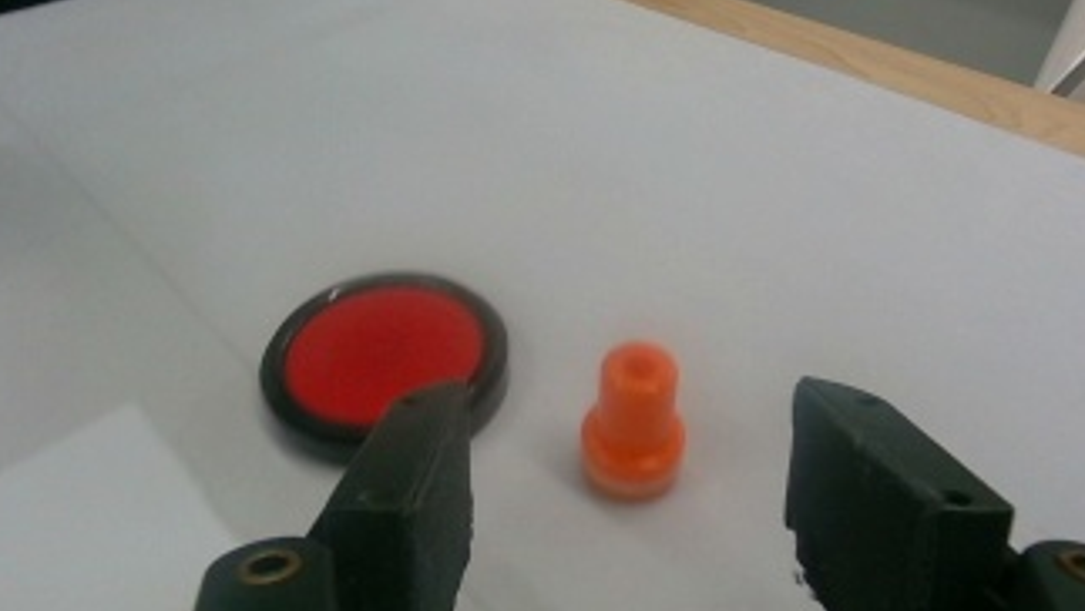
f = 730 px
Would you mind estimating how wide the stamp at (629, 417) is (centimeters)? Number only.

2.5

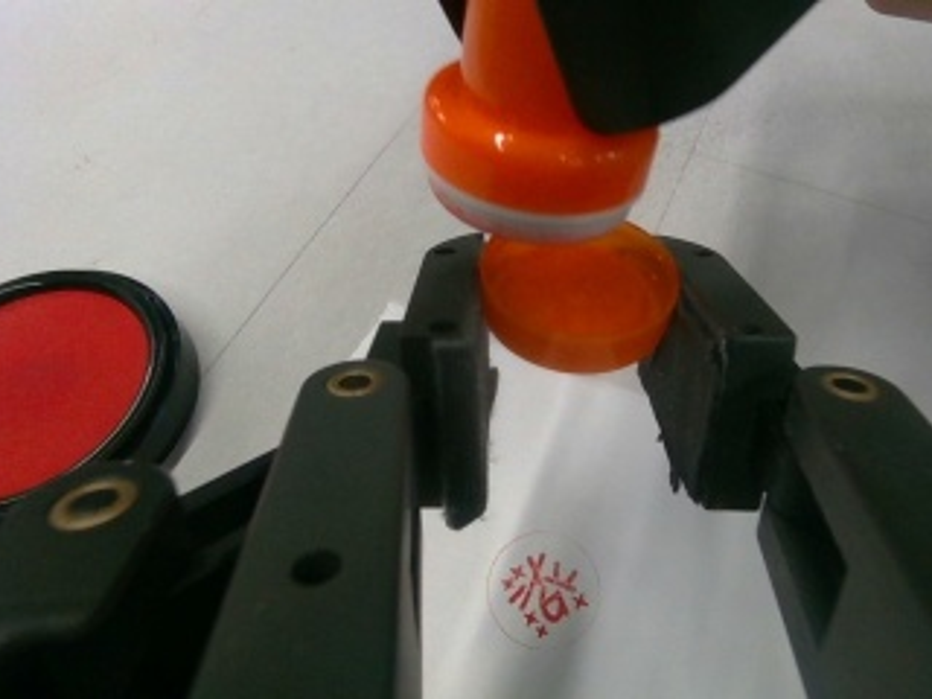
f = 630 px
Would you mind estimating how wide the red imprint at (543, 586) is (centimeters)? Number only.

2.3

